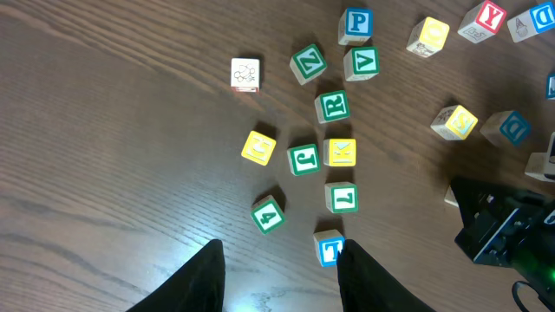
### How do I reposition the tool tip sideways and up or down so it's aimed at the red-edged block located at (482,22) in centimetres?
23.3 cm to the right, 7.0 cm up

### Can you confirm the jaws are lined up with the yellow block located at (257,150) to within 4 cm?
no

### How far apart are the fingertips and the green block located at (303,157) in centimetres?
21.9 cm

